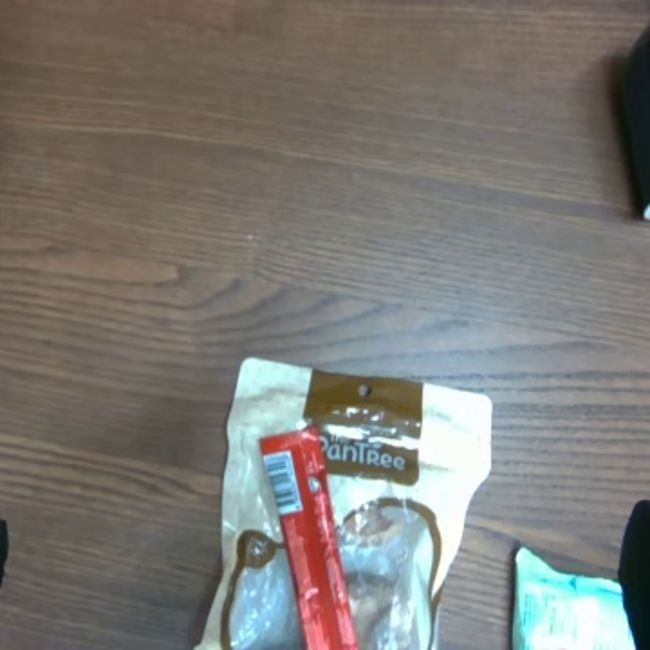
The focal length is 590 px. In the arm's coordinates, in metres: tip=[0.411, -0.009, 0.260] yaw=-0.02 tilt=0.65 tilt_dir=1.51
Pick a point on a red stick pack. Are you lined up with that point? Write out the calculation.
Red stick pack: at (293, 463)
Spot straight below the gripper: (290, 471)
Gap right in the picture: about 0.001 m
Gap up in the picture: about 0.005 m
Picture right, in the arm's axes = (cos(yaw), sin(yaw)) = (cos(-0.02), sin(-0.02)) = (1.000, -0.020)
Picture up, in the arm's axes = (-sin(yaw), cos(yaw)) = (0.020, 1.000)
Move = gap right * picture right + gap up * picture up = 0.001 * (1.000, -0.020) + 0.005 * (0.020, 1.000) = (0.001, 0.005) m
Goal = tip + move = (0.411, -0.009) + (0.001, 0.005) = (0.412, -0.004) m
Length of the move = sqrt(0.001^2 + 0.005^2) = 0.005 m
Lined up (within 0.02 m)? 0.005 < 0.02, so yes
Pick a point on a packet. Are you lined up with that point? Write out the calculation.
Packet: at (405, 430)
Spot straight below the gripper: (290, 471)
Gap right in the picture: about 0.067 m
Gap up in the picture: about 0.023 m
Picture right, in the arm's axes = (cos(yaw), sin(yaw)) = (cos(-0.02), sin(-0.02)) = (1.000, -0.020)
Picture up, in the arm's axes = (-sin(yaw), cos(yaw)) = (0.020, 1.000)
Move = gap right * picture right + gap up * picture up = 0.067 * (1.000, -0.020) + 0.023 * (0.020, 1.000) = (0.067, 0.022) m
Goal = tip + move = (0.411, -0.009) + (0.067, 0.022) = (0.478, 0.013) m
Length of the move = sqrt(0.067^2 + 0.022^2) = 0.071 m
Lined up (within 0.02 m)? 0.071 >= 0.02, so no
